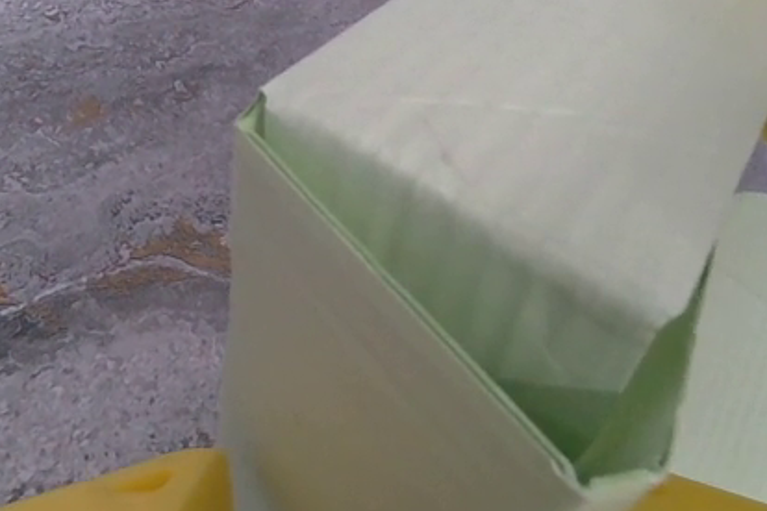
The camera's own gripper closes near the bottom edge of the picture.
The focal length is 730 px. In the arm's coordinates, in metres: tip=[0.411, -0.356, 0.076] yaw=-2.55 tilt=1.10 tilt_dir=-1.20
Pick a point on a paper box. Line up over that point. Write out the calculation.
Paper box: at (515, 139)
Spot straight below the gripper: (386, 489)
Gap right in the image ≈ -0.009 m (measured parallel to the ground, though from here the point appears right of the landing spot)
Gap up in the image ≈ 0.016 m
Image right, in the arm's axes = (cos(yaw), sin(yaw)) = (cos(-2.55), sin(-2.55)) = (-0.830, -0.558)
Image up, in the arm's axes = (-sin(yaw), cos(yaw)) = (0.558, -0.830)
Move = gap right · image right + gap up · image up = -0.009 · (-0.830, -0.558) + 0.016 · (0.558, -0.830) = (0.016, -0.008) m
New position = tip + move = (0.411, -0.356) + (0.016, -0.008) = (0.427, -0.364) m
Distance to move = √(0.016² + (-0.008)²) = 0.018 m
Lined up before moving (within 0.02 m)? 0.018 < 0.02, so yes
